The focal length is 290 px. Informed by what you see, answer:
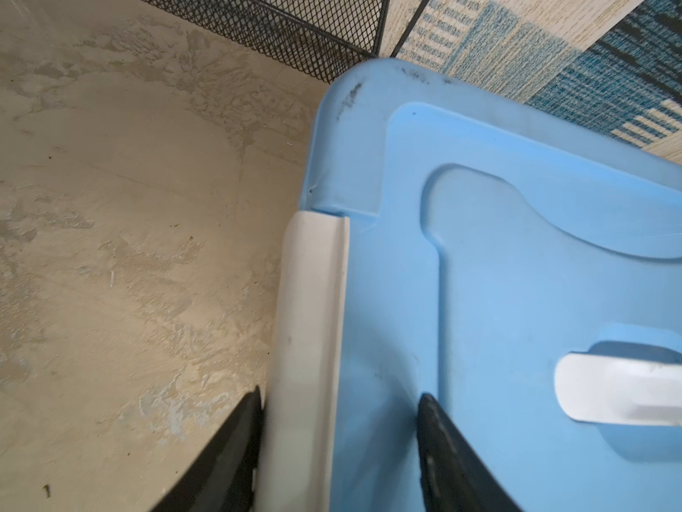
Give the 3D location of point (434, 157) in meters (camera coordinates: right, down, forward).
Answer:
(0.040, -0.039, 0.121)

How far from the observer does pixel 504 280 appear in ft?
0.388

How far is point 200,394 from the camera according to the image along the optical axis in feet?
0.760

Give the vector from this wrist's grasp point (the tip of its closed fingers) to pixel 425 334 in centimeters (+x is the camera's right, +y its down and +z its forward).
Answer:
(3.1, -2.2, 0.7)

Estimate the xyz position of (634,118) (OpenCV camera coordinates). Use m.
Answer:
(0.397, -0.173, 0.382)

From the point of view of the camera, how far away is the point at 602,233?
14.3 cm

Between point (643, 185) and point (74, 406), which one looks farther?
point (74, 406)

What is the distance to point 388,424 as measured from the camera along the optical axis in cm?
9.2

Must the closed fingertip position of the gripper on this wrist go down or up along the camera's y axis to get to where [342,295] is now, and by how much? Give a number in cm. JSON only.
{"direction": "up", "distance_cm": 3.7}

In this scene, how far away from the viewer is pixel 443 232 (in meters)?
0.113

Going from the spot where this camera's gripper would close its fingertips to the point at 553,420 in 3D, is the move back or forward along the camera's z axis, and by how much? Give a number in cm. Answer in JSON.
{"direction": "forward", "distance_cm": 1.8}

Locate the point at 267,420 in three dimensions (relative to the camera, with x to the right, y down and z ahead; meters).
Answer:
(-0.020, 0.041, 0.078)

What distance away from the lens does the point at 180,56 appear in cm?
28.1

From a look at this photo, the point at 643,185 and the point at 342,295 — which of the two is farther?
the point at 643,185

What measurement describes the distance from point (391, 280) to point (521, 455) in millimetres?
78

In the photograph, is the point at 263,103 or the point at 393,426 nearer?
the point at 393,426

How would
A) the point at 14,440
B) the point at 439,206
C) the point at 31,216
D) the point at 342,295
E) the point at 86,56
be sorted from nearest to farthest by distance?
the point at 342,295 → the point at 439,206 → the point at 14,440 → the point at 31,216 → the point at 86,56

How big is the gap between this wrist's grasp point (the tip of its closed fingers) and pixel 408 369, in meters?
0.027

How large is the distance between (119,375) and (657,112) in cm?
65.3

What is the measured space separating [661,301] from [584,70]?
0.323 meters

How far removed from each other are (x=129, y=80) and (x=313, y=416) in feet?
1.072

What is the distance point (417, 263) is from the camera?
0.355ft

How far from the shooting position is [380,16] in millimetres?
258

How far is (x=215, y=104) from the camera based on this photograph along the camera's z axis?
11.06 inches

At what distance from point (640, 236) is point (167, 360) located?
31.8cm

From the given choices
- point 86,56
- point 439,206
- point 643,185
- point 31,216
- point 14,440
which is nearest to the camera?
point 439,206

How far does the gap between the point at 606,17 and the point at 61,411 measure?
1.891 ft
